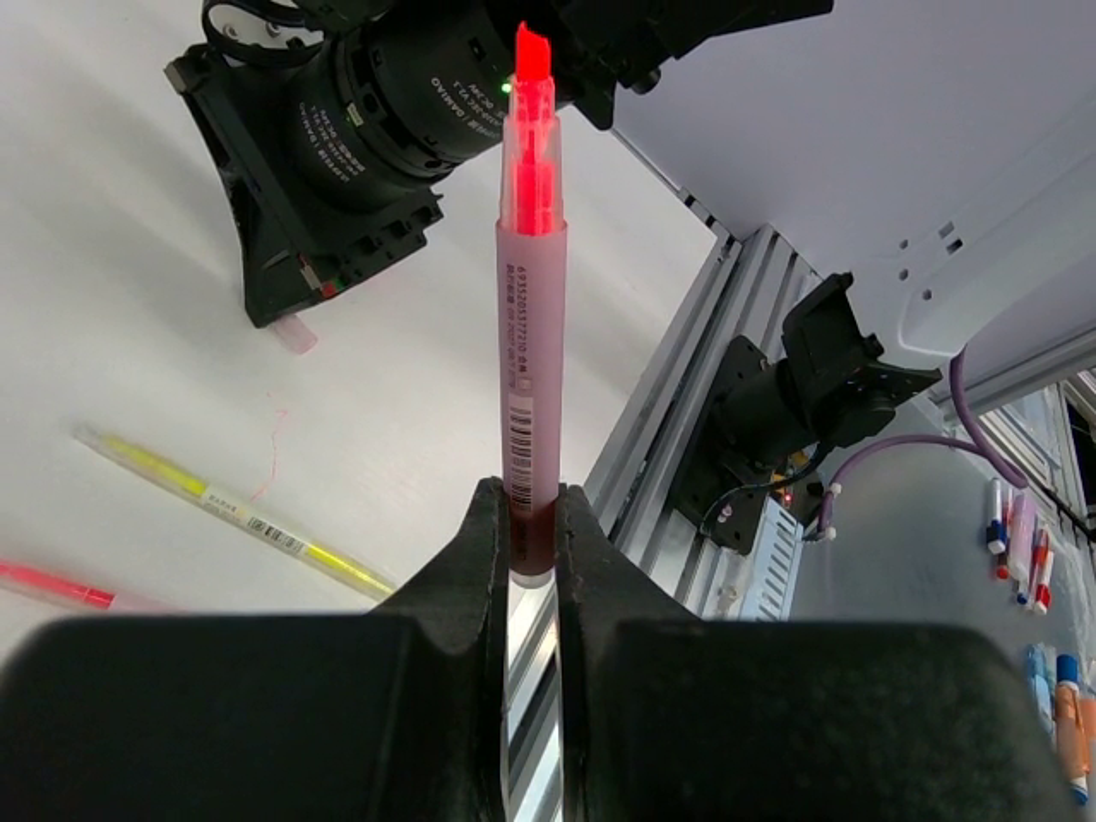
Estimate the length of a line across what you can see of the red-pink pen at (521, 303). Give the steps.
Real size: about 1.0 cm
Edge pixels: (499, 303), (564, 303)
Apparent size = 564 - 499 = 65 px
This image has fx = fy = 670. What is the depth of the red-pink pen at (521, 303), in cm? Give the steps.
Depth = focal length * real size / apparent size = 670 * 1.0 / 65 = 10.3 cm
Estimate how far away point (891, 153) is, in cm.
62.8
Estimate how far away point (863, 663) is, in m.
0.033
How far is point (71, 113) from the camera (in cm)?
33.0
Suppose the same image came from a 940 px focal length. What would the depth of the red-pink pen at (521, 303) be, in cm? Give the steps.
Depth = focal length * real size / apparent size = 940 * 1.0 / 65 = 14.5 cm
